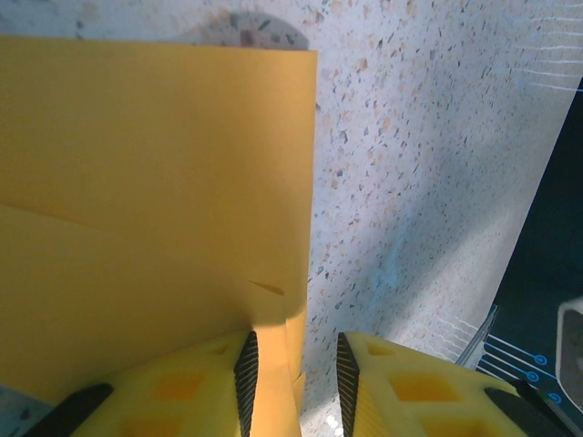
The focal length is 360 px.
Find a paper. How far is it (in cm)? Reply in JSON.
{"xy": [155, 182], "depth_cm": 6.0}
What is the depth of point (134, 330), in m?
0.07
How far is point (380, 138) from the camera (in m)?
0.11
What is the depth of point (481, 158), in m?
0.21
